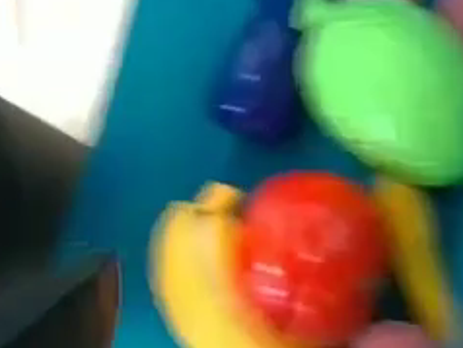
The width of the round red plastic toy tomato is 4.7 centimeters.
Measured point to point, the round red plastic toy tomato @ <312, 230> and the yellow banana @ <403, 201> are 3.2 centimeters apart.
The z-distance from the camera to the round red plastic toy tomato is 19.8 centimeters.
